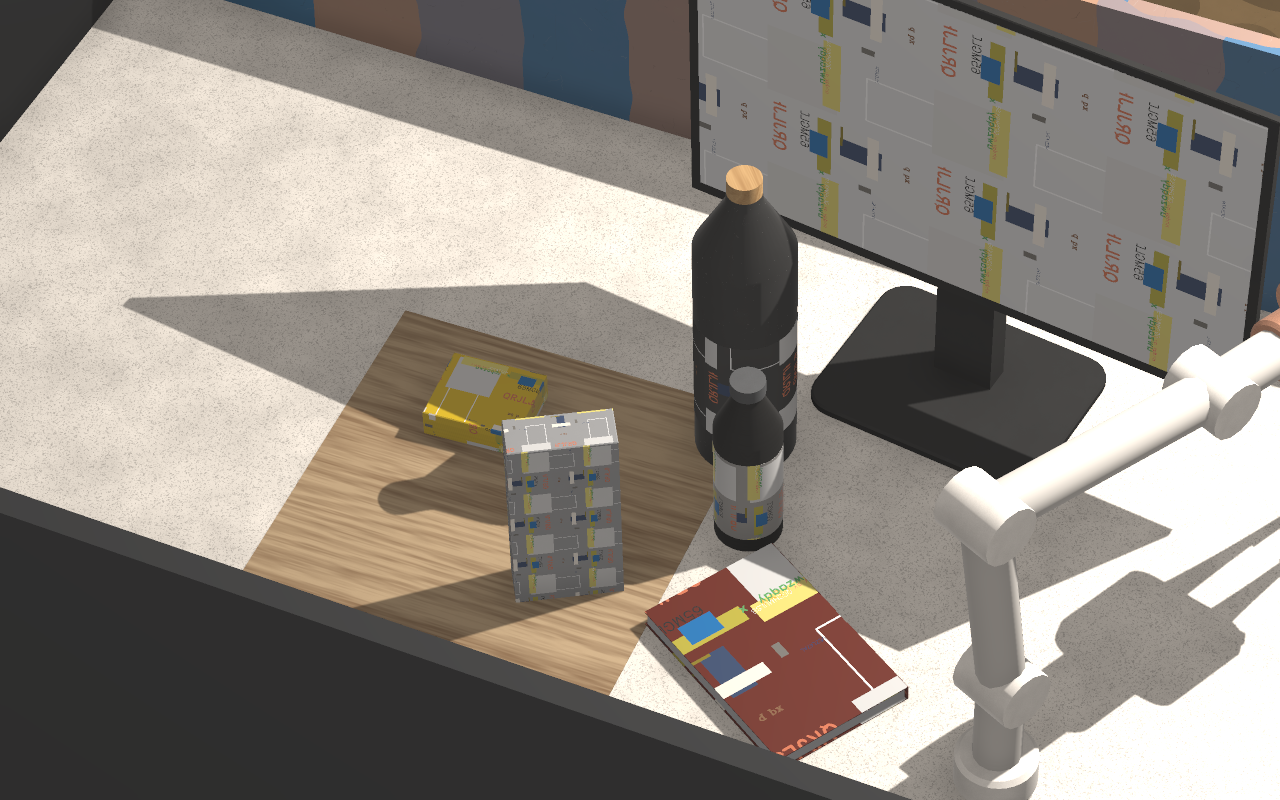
1. Depth reading at the monitor near column 988, row 206? No need to be exact.
Somewhere near 3.5 m.
2. In this picture, how far from the camera is the box near column 563, row 504? No need to be exact.
Around 3.5 m.
3. the depth at the book near column 776, row 655? No need to be exact.
The book near column 776, row 655 sits about 3.5 m away.
4. In this picture, how far from the camera is the bottle near column 748, row 465? No need to be exact.
About 3.5 m from the camera.
5. Please report the distance between the lens and pixel column 838, row 656. No need to be exact.
Estimated at 3.5 m.
6. How far away from the viewer does pixel column 77, row 762 sit? No need to be exact.
That's 3.0 m.
